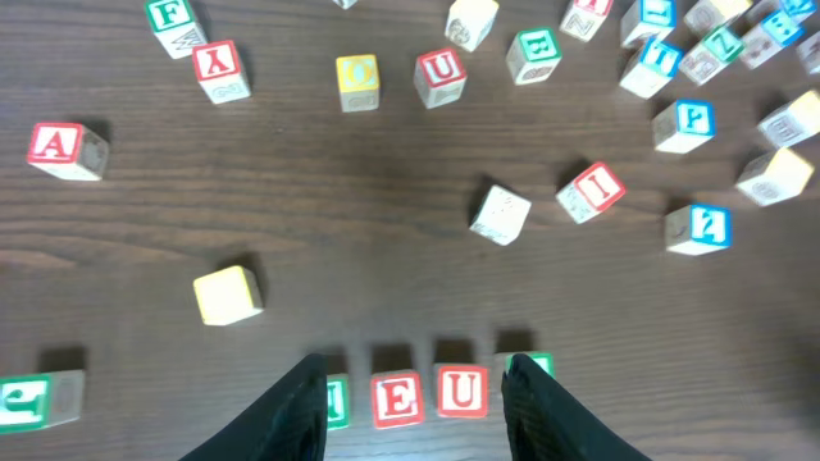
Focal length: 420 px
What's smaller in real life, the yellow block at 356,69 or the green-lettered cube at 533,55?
yellow block
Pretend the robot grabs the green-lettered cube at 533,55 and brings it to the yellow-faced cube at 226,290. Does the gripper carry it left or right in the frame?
left
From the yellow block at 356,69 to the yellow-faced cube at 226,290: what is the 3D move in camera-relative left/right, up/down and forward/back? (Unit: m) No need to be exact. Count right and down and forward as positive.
[-0.08, +0.16, -0.04]
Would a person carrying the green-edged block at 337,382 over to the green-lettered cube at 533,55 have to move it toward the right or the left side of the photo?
right
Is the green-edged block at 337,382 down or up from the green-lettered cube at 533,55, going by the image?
down
